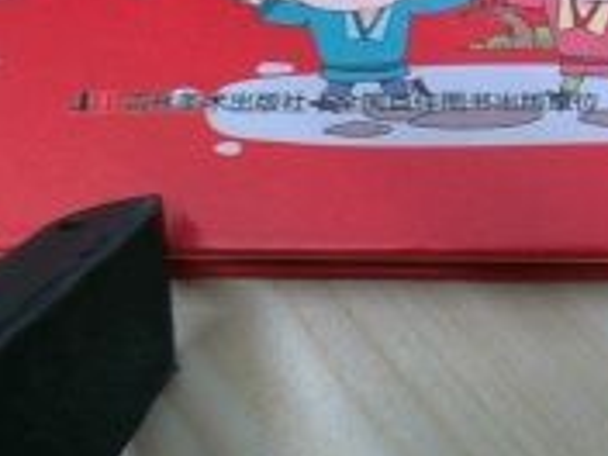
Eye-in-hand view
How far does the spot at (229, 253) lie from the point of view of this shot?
9.3 cm.
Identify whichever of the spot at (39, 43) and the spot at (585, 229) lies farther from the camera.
The spot at (39, 43).
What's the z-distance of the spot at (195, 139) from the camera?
10.1 cm.
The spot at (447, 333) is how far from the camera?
9.6 cm.
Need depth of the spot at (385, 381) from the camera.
9.5 cm.
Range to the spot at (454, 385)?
9.3 cm.
